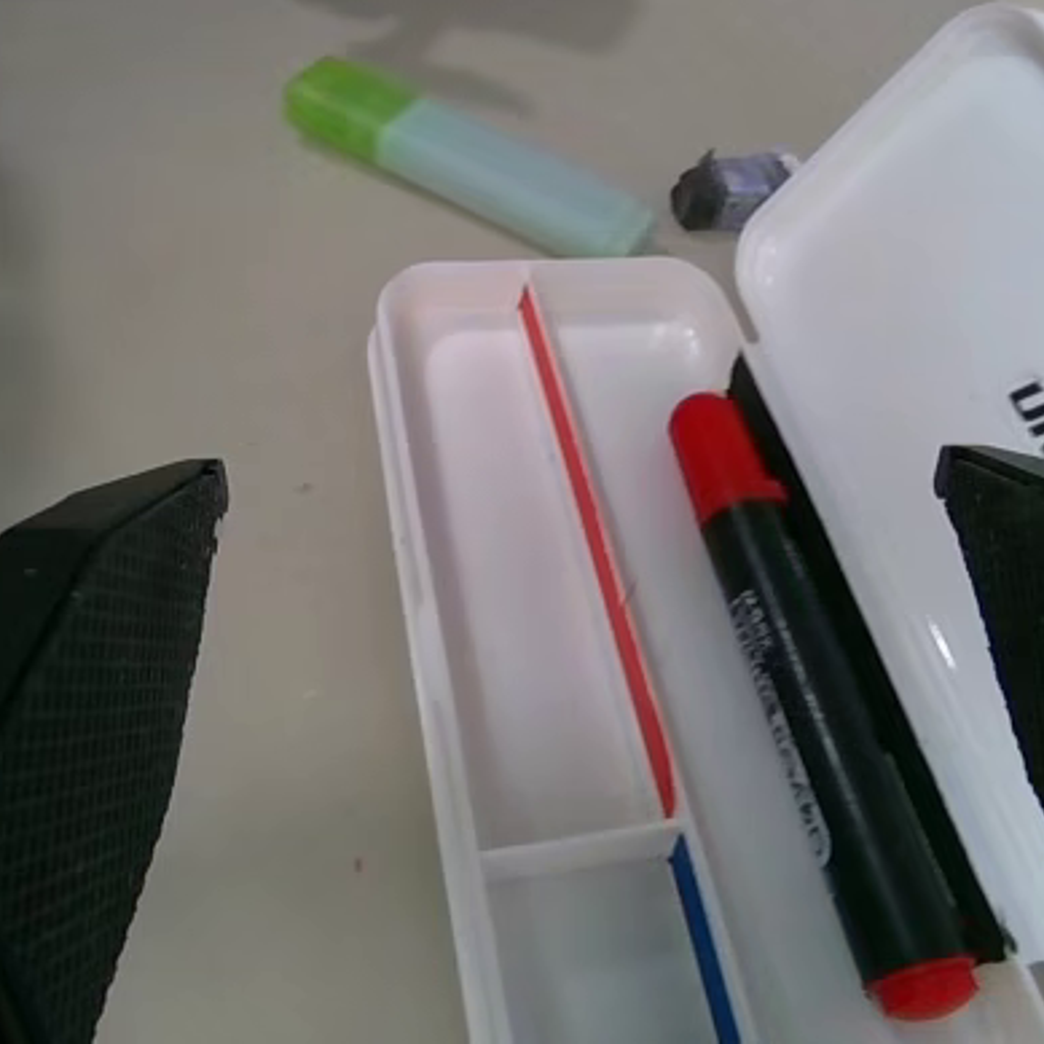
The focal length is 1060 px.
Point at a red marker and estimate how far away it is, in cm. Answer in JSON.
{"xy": [913, 962], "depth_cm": 15.9}
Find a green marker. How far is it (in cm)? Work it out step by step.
Position in the image: (347, 106)
Endpoints: (293, 79), (639, 246)
Apparent size = sqrt((639 - 293)**2 + (246 - 79)**2) = 384 px
Real size ~ 11.0 cm
Depth = focal length * real size / apparent size = 1060 * 11.0 / 384 = 30.4 cm
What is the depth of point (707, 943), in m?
0.162
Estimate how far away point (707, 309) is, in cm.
25.8
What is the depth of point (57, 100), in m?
0.306
